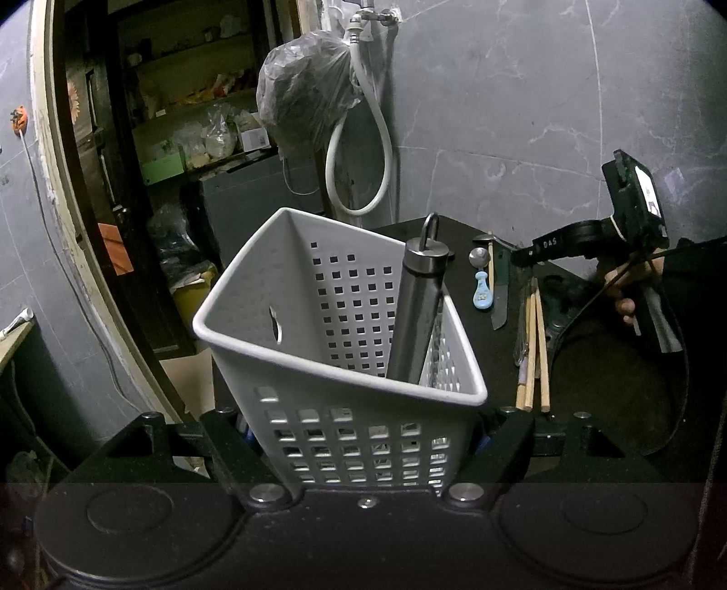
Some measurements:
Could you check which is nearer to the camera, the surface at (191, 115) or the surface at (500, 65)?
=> the surface at (500, 65)
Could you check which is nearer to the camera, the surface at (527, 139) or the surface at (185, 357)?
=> the surface at (527, 139)
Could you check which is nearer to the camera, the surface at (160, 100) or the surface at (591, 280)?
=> the surface at (591, 280)
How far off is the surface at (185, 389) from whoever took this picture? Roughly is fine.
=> 5 feet
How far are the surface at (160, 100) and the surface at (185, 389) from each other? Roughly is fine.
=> 5 feet
